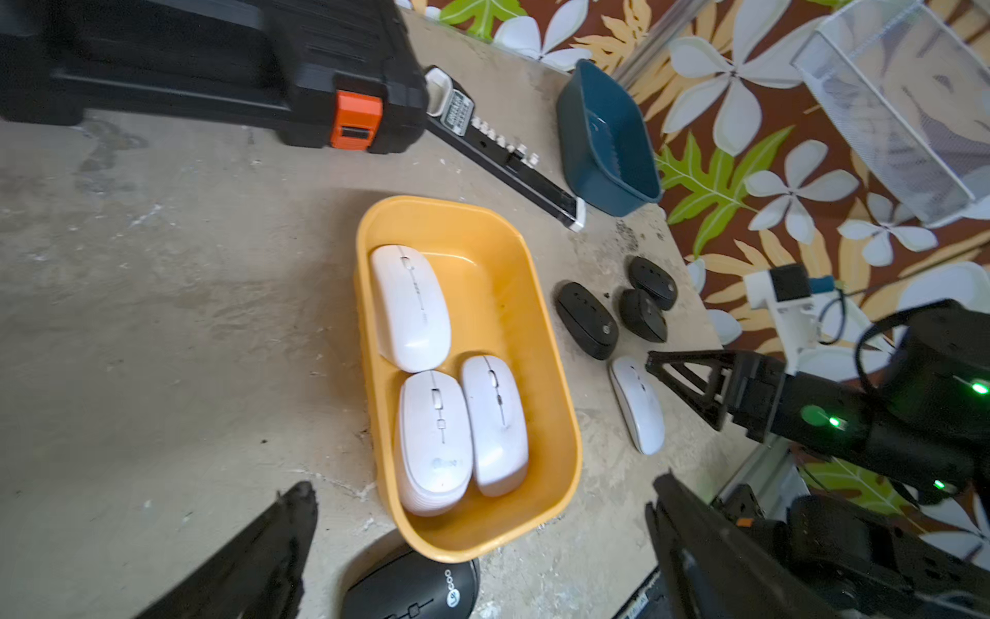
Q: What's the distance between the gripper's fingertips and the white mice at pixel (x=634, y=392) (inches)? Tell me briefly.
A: I estimate 14.4 in.
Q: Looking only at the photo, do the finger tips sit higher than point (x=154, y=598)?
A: Yes.
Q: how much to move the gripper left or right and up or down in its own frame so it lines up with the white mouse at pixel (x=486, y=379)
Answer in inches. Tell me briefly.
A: Move 0.2 in left and 4.2 in down.
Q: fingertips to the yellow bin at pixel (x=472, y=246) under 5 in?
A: No.
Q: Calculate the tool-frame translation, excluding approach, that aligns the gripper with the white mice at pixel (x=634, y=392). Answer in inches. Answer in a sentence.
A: It's 6.7 in right and 7.4 in down in the gripper's frame.
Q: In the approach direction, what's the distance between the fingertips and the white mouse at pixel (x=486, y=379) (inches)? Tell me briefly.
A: It's 7.2 in.
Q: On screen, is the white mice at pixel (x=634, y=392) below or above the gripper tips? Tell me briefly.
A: In the picture, the white mice at pixel (x=634, y=392) is above the gripper tips.
